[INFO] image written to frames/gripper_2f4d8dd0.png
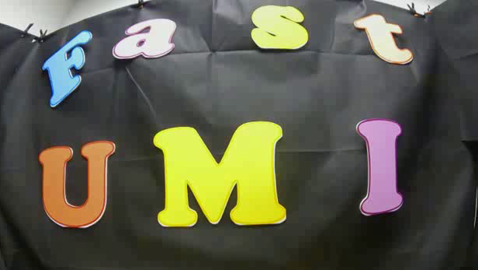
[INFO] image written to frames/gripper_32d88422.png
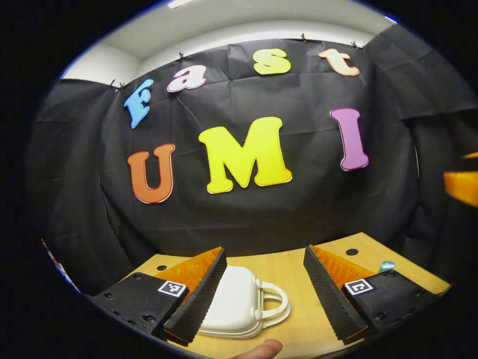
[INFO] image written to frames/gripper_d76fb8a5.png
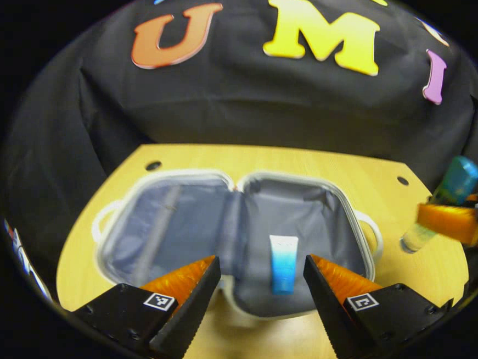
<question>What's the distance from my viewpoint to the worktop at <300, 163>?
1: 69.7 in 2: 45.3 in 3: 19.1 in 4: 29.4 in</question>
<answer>3</answer>
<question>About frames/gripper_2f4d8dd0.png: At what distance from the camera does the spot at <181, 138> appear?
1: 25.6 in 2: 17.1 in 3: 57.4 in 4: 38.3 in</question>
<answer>1</answer>
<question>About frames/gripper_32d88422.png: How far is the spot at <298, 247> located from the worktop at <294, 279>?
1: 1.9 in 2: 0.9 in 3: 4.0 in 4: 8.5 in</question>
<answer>4</answer>
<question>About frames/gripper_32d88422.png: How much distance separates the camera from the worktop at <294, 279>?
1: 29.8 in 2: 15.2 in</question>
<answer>2</answer>
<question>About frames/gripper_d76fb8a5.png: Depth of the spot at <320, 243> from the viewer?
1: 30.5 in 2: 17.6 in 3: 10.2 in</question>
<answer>3</answer>
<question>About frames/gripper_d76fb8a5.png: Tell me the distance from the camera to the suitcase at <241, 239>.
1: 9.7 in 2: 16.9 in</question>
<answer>1</answer>
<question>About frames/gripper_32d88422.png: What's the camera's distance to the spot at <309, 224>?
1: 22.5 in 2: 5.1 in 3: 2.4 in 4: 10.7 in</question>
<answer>1</answer>
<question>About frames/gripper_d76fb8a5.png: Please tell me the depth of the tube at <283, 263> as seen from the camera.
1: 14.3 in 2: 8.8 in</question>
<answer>2</answer>
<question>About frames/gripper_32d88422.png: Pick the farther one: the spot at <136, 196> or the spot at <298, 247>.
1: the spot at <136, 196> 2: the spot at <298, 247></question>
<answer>1</answer>
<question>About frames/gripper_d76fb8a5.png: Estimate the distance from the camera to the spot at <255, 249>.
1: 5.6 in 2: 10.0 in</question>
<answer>2</answer>
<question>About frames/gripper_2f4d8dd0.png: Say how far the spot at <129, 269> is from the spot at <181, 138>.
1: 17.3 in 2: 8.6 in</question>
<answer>1</answer>
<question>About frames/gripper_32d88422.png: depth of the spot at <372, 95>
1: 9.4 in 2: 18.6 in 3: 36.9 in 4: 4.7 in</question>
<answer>2</answer>
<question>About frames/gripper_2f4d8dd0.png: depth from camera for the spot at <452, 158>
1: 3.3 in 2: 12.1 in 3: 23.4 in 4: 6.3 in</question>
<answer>3</answer>
